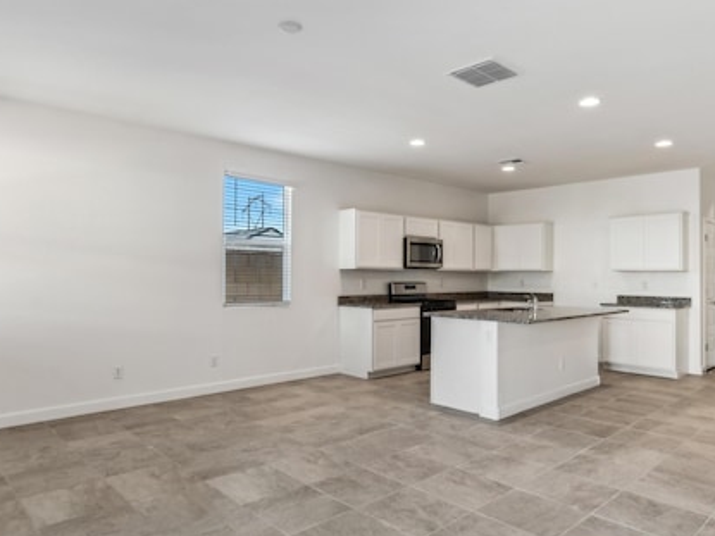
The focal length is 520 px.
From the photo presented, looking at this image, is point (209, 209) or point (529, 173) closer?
point (209, 209)

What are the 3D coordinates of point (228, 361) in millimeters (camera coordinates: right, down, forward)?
(-1416, 1029, 5656)

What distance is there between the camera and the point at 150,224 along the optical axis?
201 inches

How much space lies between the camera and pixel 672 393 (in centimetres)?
553

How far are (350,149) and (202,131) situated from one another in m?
1.61

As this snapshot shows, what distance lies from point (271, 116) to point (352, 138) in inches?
40.9

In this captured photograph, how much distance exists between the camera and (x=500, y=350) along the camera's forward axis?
4.47 m

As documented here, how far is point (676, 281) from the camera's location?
6796 mm

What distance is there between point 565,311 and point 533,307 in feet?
1.25

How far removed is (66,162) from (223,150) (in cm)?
155

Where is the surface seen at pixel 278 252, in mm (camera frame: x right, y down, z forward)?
(-932, -174, 6138)

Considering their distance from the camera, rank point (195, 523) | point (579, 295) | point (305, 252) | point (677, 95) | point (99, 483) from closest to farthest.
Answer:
point (195, 523)
point (99, 483)
point (677, 95)
point (305, 252)
point (579, 295)

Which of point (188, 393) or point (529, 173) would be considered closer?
point (188, 393)

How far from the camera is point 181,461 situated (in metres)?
3.51

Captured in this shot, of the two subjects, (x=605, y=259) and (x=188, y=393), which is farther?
(x=605, y=259)

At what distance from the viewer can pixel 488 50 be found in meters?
3.33

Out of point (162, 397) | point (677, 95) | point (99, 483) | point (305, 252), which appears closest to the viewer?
point (99, 483)

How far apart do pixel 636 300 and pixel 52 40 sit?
690cm

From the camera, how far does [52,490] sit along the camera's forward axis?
9.95ft

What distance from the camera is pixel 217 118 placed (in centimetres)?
480

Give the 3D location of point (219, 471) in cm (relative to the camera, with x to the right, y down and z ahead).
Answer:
(-90, 133, 333)

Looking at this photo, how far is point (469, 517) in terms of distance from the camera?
266 cm

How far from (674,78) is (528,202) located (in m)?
4.72
